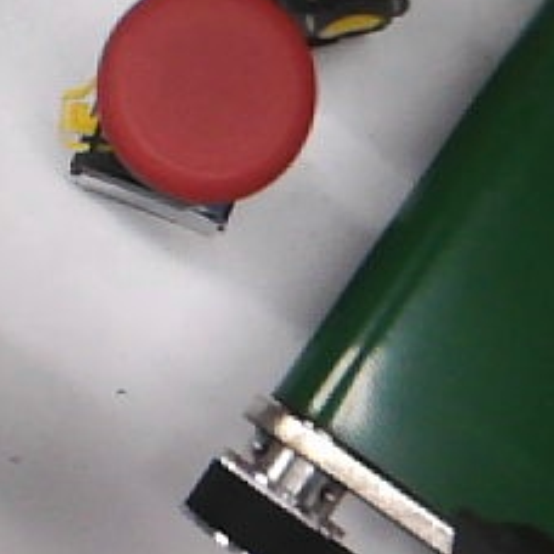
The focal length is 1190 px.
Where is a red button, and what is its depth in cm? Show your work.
Position in the image: (205, 100)
Edge pixels: (98, 91), (314, 91)
Span in pixels = 314 − 98 = 216 px
Real span ≈ 3.7 cm
Distance = focal length × real span / span in pixels = 1190 × 3.7 / 216 = 20.4 cm
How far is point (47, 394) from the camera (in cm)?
27.6
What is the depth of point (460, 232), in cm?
21.2
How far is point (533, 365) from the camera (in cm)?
21.2
